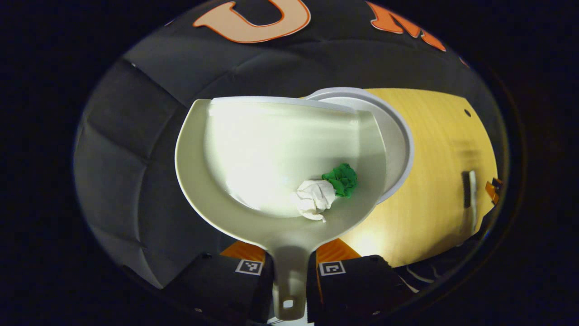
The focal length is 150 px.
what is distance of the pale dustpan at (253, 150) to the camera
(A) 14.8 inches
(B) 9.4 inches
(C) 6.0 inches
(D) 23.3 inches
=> (C)
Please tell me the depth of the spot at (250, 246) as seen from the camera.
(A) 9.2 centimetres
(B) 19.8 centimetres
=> (A)
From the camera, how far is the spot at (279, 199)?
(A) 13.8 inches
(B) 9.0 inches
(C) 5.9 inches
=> (C)
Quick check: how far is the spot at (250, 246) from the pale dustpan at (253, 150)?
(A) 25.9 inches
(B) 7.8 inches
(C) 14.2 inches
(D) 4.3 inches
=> (D)
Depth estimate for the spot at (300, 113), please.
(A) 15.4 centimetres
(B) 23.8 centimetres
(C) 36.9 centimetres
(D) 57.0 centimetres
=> (A)
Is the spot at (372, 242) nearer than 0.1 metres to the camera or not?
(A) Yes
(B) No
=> (B)
